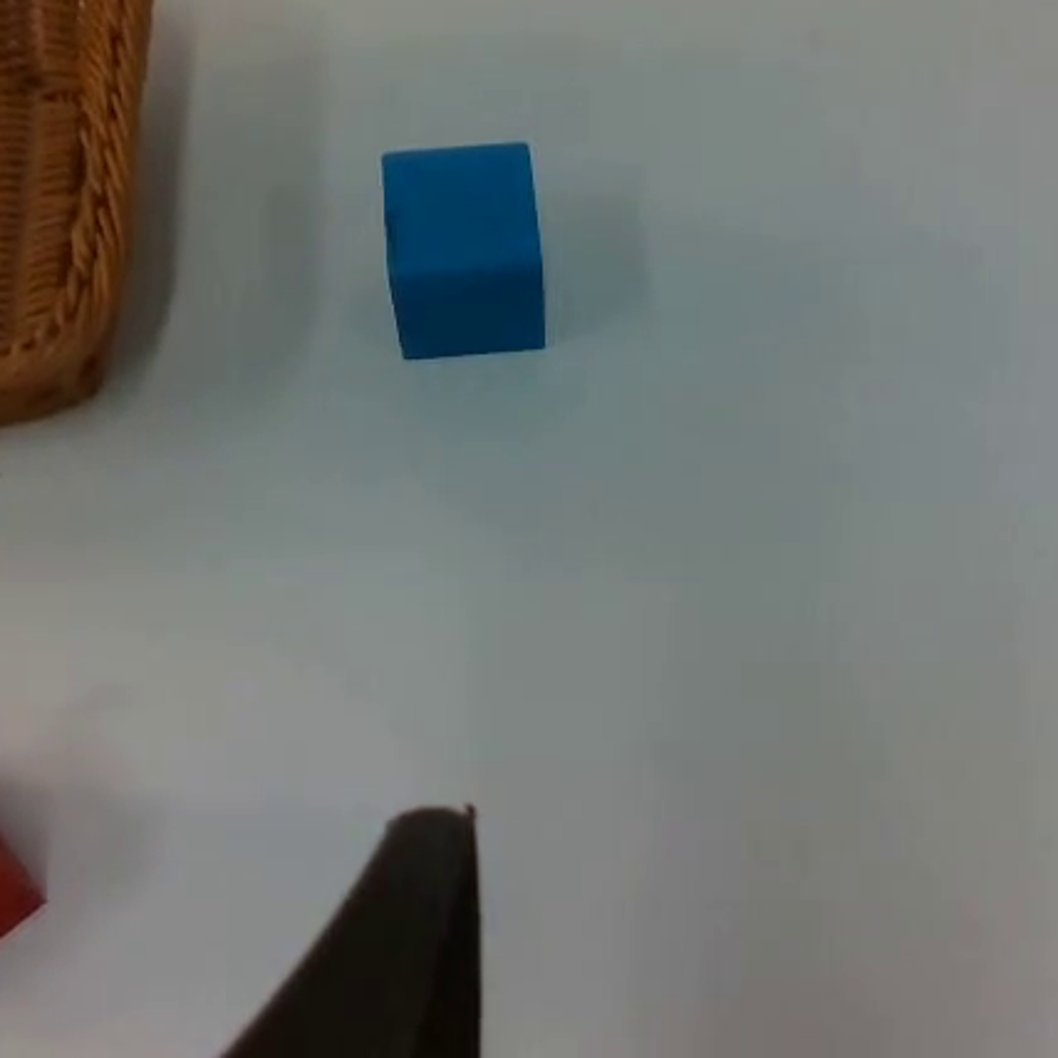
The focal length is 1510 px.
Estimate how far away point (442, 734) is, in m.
0.446
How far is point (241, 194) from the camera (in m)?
0.548
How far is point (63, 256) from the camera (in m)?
0.521
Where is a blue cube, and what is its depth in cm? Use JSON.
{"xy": [457, 204], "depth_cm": 48.0}
